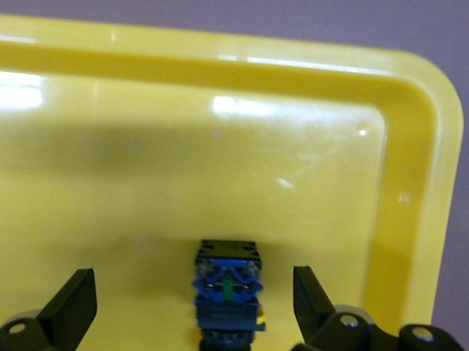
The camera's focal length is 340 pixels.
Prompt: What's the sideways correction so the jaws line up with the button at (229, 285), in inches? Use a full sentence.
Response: Seen from the wrist camera, the button at (229, 285) is offset from the fingertips by 0.7 inches right.

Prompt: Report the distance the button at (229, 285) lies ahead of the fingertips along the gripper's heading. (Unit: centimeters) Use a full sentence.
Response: For the fingertips to be even with the button at (229, 285), the arm must advance 0.5 centimeters.

